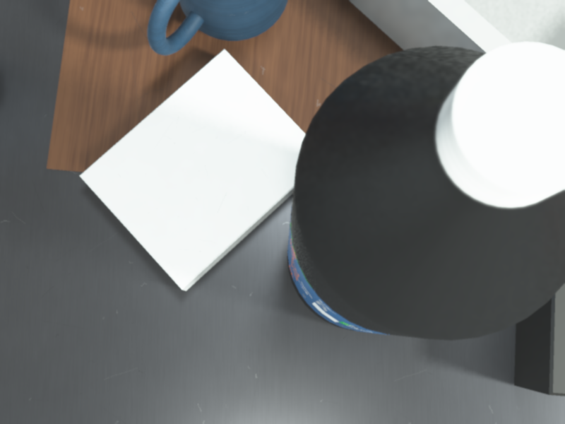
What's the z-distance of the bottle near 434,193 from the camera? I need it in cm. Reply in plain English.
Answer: Roughly 17.0 centimetres.
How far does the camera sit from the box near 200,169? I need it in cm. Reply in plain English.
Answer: I'd estimate 43.9 centimetres.
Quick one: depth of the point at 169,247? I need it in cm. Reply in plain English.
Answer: 43.2 centimetres, roughly.
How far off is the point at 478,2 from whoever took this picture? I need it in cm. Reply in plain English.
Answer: I'd say 47.2 centimetres.
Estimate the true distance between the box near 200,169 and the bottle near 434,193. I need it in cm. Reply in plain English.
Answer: They're about 28.2 centimetres apart.
